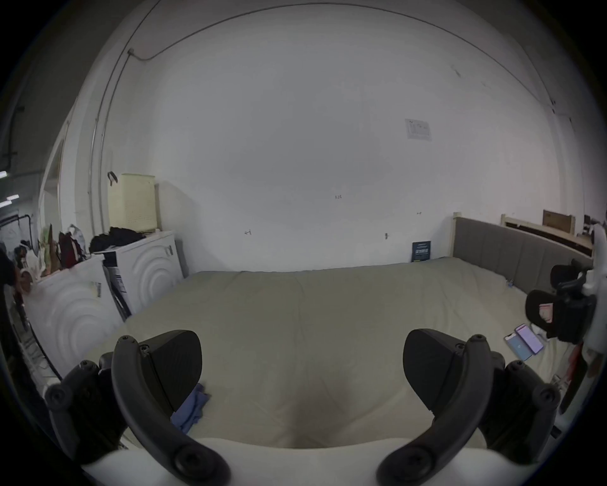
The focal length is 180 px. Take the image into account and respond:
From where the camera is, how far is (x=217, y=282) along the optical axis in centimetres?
103.4

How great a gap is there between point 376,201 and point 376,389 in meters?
1.093

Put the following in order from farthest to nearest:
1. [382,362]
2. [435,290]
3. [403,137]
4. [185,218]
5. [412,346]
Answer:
[185,218]
[403,137]
[435,290]
[382,362]
[412,346]

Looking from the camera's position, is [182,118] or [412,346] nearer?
[412,346]

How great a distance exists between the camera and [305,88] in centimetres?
96.4

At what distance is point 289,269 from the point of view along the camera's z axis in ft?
4.213

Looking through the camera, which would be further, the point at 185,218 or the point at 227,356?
the point at 185,218

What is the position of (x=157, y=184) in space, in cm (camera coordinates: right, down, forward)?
(-129.2, -52.0, 118.9)

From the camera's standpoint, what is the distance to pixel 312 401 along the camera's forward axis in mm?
324

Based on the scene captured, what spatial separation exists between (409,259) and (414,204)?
418mm

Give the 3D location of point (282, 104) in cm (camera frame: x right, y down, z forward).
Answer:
(-14.7, -97.7, 100.8)

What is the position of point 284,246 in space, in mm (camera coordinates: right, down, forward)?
(-138, 16, 1248)

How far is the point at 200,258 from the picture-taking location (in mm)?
1322

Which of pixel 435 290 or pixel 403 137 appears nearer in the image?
pixel 435 290

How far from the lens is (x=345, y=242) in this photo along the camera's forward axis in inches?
47.95

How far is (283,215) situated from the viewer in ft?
3.936

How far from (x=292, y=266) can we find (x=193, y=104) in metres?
1.592

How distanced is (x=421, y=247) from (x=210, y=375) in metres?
1.472

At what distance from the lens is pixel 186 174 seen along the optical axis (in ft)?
3.810

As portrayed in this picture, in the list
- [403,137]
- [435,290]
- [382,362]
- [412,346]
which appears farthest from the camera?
[403,137]

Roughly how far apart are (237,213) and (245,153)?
0.430 metres

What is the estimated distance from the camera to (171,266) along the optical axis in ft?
3.581

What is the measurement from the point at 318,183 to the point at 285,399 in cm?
112.8
